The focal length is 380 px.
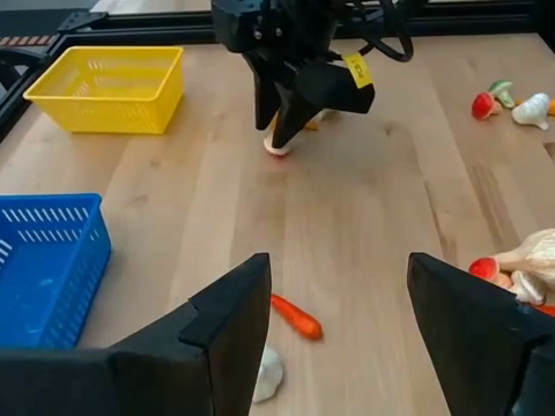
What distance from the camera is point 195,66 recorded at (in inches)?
21.63

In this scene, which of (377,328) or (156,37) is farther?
(156,37)

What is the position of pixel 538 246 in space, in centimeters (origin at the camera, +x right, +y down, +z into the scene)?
(20.2, 3.0, 27.3)

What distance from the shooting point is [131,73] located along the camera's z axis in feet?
1.65

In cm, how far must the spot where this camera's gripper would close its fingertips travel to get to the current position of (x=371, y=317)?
20.0

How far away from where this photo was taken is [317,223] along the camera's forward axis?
0.35m

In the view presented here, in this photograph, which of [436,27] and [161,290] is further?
[436,27]

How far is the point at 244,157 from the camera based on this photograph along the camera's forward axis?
0.42 m

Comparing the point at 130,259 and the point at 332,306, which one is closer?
the point at 332,306

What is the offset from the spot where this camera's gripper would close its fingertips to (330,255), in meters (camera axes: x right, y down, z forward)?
(0.028, 0.022, 0.220)

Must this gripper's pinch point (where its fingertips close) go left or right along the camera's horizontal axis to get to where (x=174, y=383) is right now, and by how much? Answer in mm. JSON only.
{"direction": "left", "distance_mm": 31}

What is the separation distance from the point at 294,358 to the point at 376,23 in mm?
497

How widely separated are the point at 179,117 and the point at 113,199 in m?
0.14

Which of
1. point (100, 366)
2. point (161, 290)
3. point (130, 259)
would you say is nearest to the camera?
point (100, 366)

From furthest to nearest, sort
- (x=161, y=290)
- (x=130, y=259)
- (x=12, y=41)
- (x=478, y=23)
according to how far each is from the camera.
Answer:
(x=12, y=41), (x=478, y=23), (x=130, y=259), (x=161, y=290)

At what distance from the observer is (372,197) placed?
36.5 centimetres

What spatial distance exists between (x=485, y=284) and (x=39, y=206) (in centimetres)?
35.2

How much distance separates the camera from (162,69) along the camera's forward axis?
49.3 centimetres

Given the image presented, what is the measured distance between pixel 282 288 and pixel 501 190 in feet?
0.78

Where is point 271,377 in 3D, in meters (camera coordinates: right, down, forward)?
(-0.004, 0.114, 0.251)

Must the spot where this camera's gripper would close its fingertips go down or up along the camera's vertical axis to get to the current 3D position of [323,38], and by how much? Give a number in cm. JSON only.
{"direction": "up", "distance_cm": 17.0}

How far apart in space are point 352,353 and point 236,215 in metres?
0.17

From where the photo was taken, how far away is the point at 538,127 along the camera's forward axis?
1.338ft

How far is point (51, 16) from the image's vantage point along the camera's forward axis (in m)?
2.71

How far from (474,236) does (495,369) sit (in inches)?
11.69

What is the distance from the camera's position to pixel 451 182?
1.210 ft

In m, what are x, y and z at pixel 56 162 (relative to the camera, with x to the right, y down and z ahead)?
(-0.250, -0.052, 0.442)
